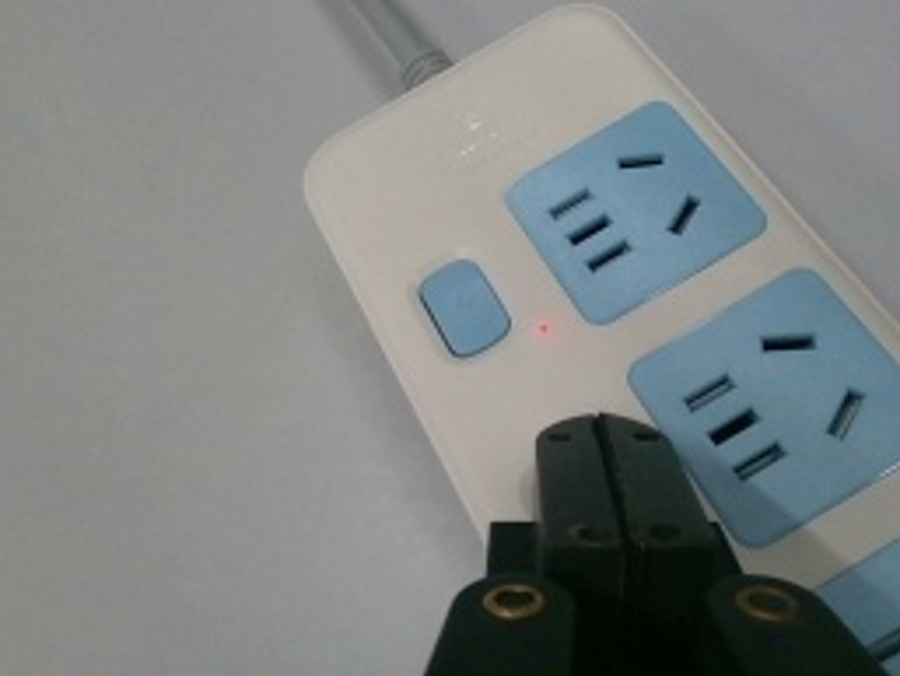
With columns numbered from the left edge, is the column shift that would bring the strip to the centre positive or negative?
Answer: negative
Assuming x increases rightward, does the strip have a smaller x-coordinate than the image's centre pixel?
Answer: no
